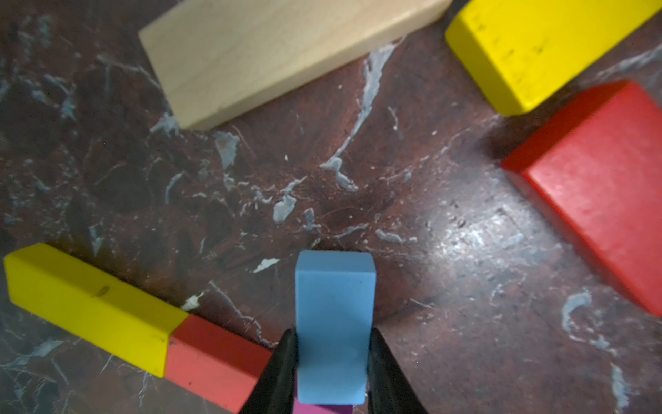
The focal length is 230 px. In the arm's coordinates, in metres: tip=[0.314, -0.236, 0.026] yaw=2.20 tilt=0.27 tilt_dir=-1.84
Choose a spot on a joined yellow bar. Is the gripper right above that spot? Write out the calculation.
Joined yellow bar: pixel (89, 308)
Going straight down, the gripper lands at: (330, 338)
Offset right in the image ≈ -0.118 m
Offset up in the image ≈ 0.001 m
Image right, in the arm's axes = (cos(yaw), sin(yaw)) = (cos(2.20), sin(2.20)) = (-0.589, 0.808)
Image up, in the arm's axes = (-sin(yaw), cos(yaw)) = (-0.808, -0.589)
Move = offset right × image right + offset up × image up = -0.118 × (-0.589, 0.808) + 0.001 × (-0.808, -0.589) = (0.069, -0.096) m
Target = tip + move = (0.314, -0.236) + (0.069, -0.096) = (0.383, -0.332) m
Length of the move = √(0.069² + (-0.096)²) = 0.118 m
Lined up (within 0.02 m)? 0.118 ≥ 0.02, so no
